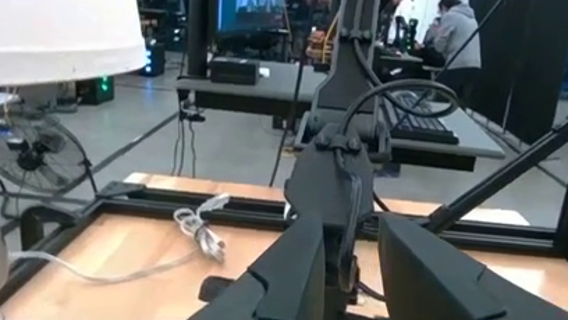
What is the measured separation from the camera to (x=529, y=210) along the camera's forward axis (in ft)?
9.76

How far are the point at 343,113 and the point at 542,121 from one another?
150.32 inches

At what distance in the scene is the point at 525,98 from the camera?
12.272ft

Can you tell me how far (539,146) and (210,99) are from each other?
72.3 centimetres

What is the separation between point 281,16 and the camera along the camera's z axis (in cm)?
152.3

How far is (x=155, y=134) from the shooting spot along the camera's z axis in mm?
4044

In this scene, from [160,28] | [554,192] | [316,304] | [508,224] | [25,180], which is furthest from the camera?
[160,28]

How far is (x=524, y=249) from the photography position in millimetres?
677

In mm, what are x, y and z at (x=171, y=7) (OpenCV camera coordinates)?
(-1384, -1894, 5602)

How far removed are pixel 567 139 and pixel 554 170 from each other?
361.0 centimetres

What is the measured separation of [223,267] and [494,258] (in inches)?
15.74

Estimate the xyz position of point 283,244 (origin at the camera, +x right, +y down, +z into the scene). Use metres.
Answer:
(0.000, 0.016, 0.087)

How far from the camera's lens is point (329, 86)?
419 millimetres

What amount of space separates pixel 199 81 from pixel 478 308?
107.8 centimetres

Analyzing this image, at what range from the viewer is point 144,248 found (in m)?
0.62

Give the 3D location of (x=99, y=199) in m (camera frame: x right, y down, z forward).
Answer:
(-0.285, 0.061, 0.712)

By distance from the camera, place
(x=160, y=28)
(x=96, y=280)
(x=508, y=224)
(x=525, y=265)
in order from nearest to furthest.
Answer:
(x=96, y=280) → (x=525, y=265) → (x=508, y=224) → (x=160, y=28)

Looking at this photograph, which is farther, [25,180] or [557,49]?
[557,49]

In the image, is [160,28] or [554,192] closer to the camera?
[554,192]

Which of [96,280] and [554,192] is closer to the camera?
[96,280]

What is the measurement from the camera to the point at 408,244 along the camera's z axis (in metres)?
0.08

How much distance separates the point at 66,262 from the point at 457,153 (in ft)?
2.60

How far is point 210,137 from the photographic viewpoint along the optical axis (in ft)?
13.04
